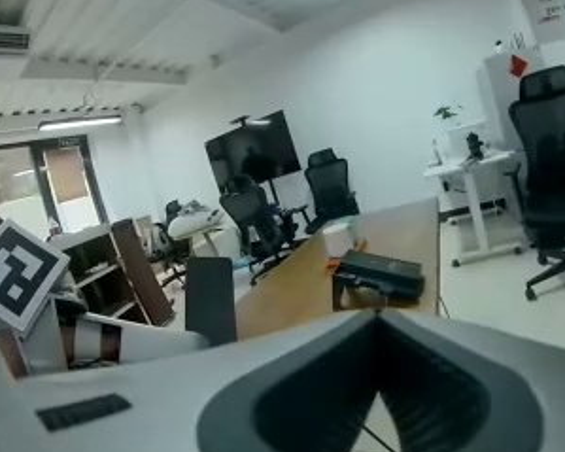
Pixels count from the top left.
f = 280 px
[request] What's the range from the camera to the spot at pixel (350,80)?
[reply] 2.54 m
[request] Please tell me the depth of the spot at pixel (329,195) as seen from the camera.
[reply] 2.87 m
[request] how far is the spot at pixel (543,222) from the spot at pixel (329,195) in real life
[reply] 2.11 m
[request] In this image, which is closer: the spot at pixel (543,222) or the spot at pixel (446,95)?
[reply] The spot at pixel (543,222)
